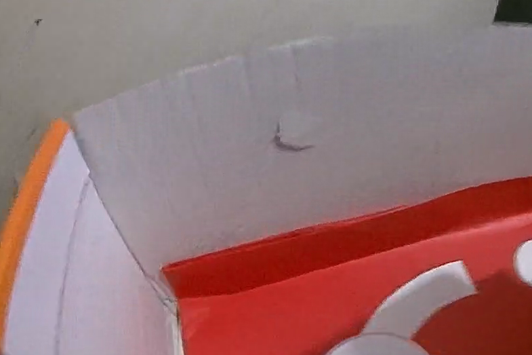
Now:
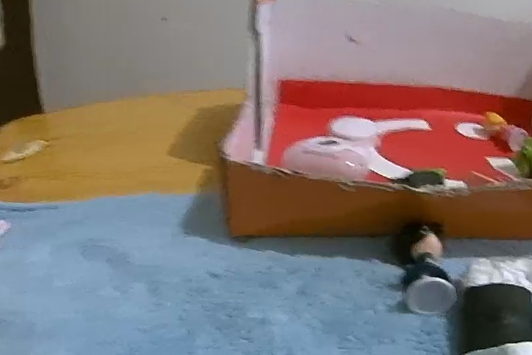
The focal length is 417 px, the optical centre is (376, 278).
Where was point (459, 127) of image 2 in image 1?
[520, 260]
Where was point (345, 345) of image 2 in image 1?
out of view
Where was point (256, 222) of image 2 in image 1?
out of view
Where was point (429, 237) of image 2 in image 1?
out of view
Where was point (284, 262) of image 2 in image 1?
out of view
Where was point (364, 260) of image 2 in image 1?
out of view
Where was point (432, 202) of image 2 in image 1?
out of view
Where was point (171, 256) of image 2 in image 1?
out of view
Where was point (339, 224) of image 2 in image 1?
out of view
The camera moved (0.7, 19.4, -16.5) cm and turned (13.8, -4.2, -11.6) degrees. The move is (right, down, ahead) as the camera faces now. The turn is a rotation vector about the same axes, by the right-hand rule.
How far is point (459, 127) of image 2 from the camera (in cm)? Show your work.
In image 1: (520, 260)
Lens distortion: too large to triangulate
Estimated depth ≈ 35.9 cm
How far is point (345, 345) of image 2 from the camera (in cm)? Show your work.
In image 1: out of view, so can't triangulate
Estimated depth ≈ 16.4 cm
